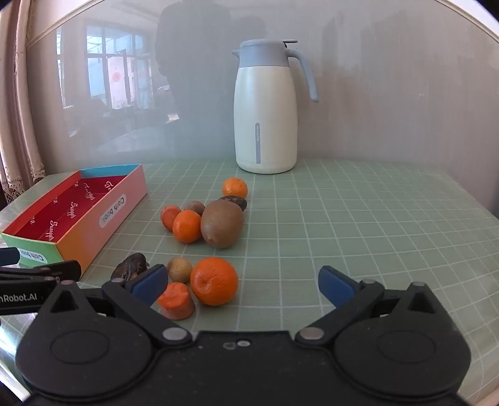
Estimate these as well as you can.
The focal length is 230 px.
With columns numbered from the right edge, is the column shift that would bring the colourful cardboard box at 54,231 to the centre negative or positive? negative
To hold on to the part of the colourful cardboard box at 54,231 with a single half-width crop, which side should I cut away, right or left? right
